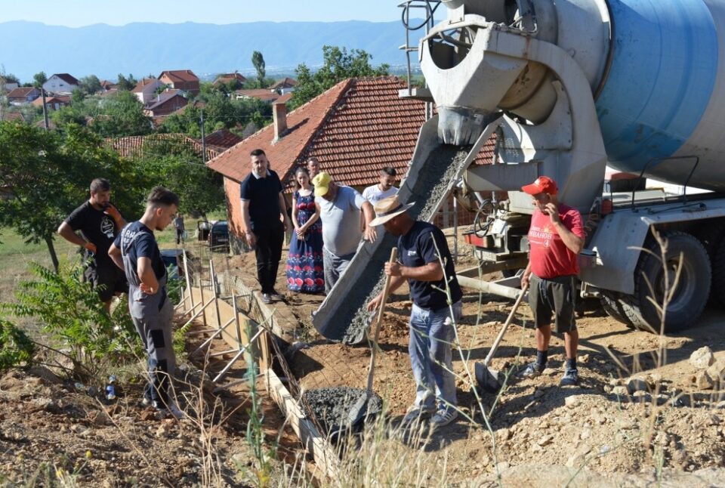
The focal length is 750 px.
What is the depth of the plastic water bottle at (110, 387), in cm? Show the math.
Opposite edges: (111, 374), (112, 400)
Physical span ≈ 18.1 cm
Apparent span = sqrt((112 - 111)^2 + (400 - 374)^2) = 26 px
Depth = focal length * physical span / apparent span = 750 * 18.1 / 26 = 522.1 cm
